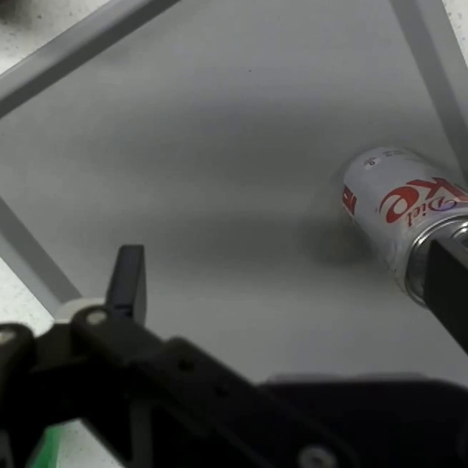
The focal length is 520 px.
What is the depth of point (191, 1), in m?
0.30
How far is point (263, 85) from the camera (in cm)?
31.7
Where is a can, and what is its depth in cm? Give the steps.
Location: (407, 207)
Opposite edges: (377, 253), (466, 190)
Span in pixels = sqrt((466 - 377)^2 + (253 - 190)^2) = 109 px
Real span: about 5.2 cm
Distance = focal length * real span / span in pixels = 520 * 5.2 / 109 = 24.8 cm
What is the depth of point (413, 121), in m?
0.33
